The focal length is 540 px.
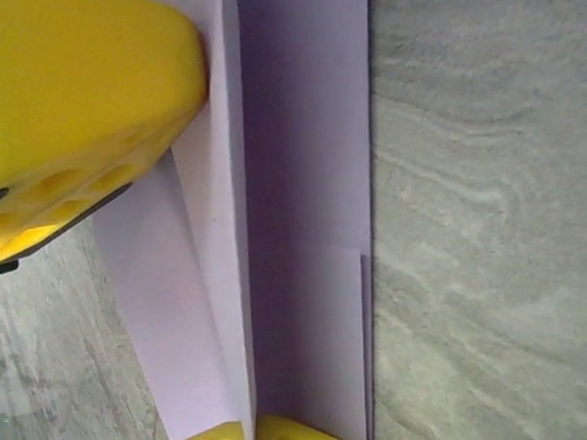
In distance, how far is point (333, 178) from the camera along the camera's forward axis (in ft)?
0.277

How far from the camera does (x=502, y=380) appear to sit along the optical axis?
2.61 inches

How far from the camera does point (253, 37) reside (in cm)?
9.7

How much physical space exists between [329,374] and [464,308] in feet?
0.087

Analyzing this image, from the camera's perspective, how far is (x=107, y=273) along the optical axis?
6.51 inches

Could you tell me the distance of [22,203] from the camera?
0.081 metres

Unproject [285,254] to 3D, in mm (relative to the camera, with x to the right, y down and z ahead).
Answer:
(-2, 6, 92)

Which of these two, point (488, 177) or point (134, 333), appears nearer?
point (488, 177)

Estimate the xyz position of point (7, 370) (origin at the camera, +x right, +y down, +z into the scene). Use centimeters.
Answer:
(-16.6, 8.8, 29.6)

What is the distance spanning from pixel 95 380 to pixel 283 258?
0.118 m

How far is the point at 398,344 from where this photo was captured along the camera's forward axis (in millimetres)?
78

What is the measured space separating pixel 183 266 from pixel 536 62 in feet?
0.262

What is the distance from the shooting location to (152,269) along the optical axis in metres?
0.129

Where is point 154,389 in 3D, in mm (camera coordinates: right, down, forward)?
(-36, 44, 134)

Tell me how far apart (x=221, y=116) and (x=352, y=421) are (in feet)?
0.176

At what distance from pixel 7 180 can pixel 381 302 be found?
55 millimetres

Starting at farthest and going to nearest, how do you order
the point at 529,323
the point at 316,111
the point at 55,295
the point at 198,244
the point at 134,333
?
the point at 55,295 > the point at 134,333 > the point at 198,244 > the point at 316,111 > the point at 529,323

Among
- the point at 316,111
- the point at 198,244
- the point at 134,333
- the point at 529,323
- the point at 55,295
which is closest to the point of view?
the point at 529,323

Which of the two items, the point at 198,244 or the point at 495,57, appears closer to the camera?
the point at 495,57

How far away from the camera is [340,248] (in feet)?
0.276

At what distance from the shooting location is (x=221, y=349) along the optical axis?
10.5cm

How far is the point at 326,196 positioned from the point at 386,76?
0.77 inches

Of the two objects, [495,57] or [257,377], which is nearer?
[495,57]
